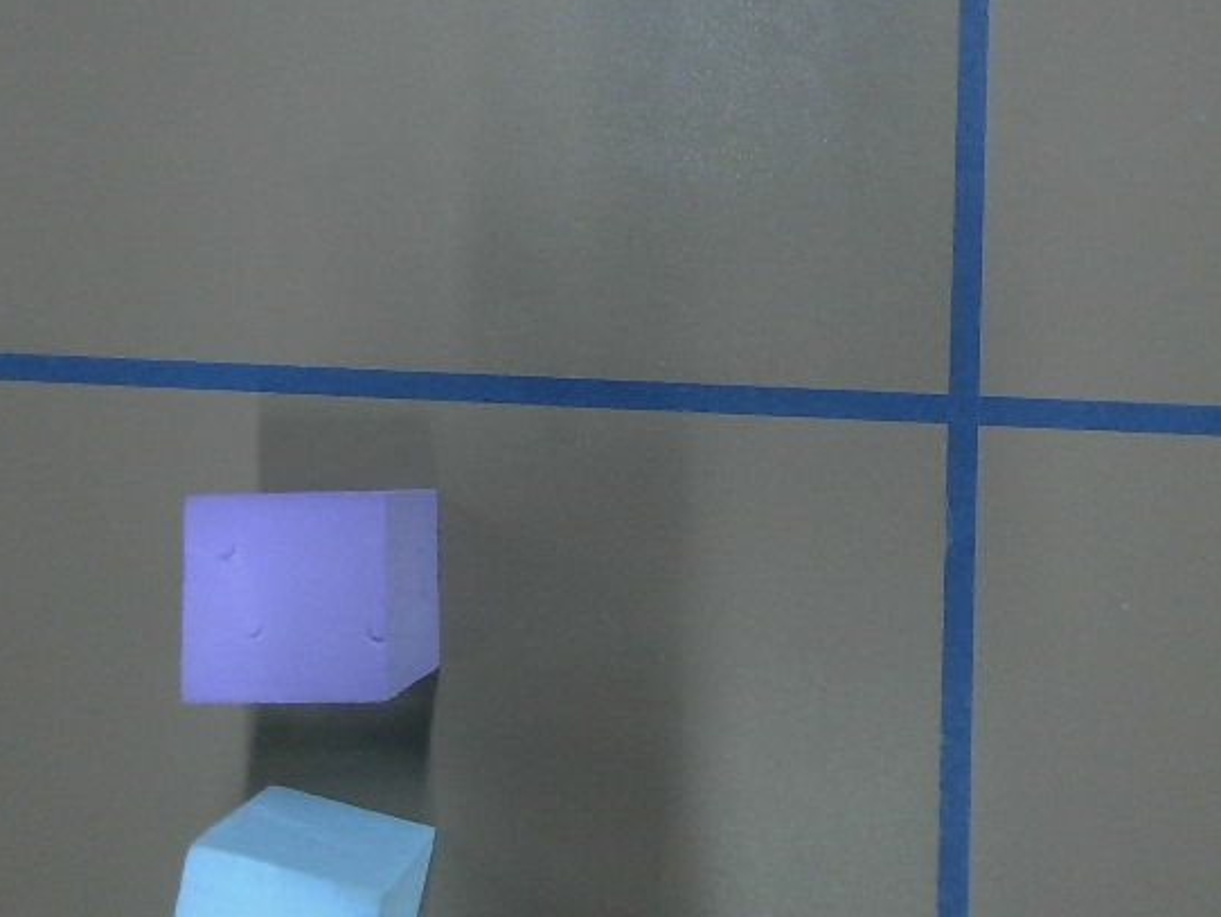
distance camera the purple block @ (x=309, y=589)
11.9 inches
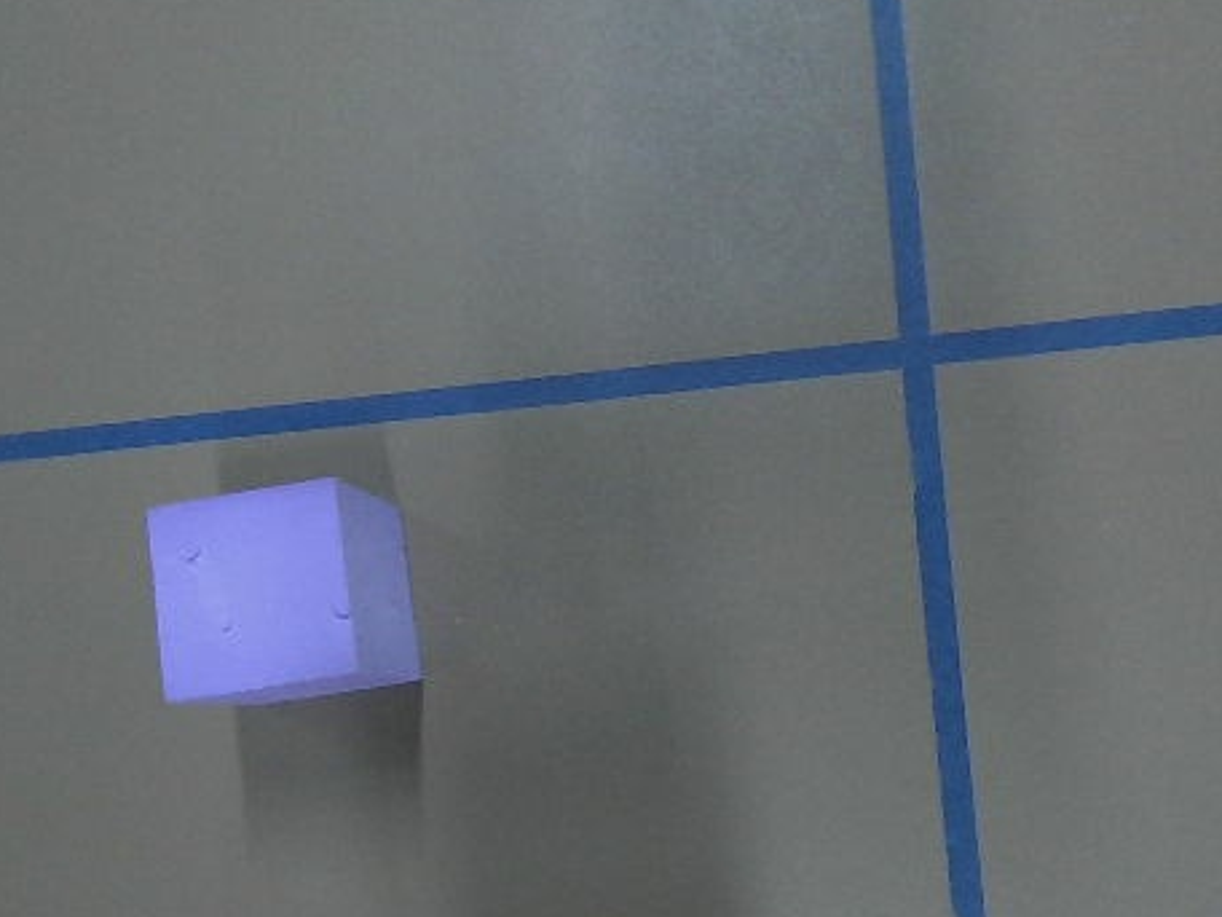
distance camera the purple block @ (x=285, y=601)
14.5 inches
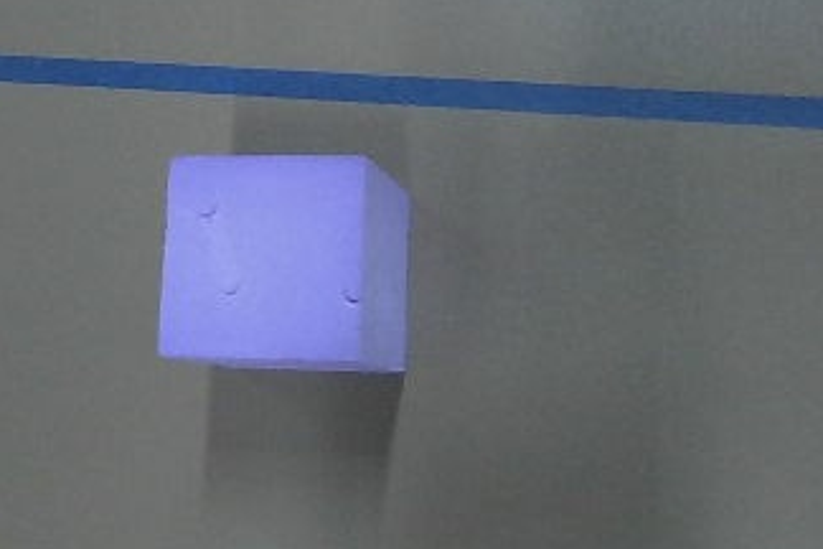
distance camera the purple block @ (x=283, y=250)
13.4 inches
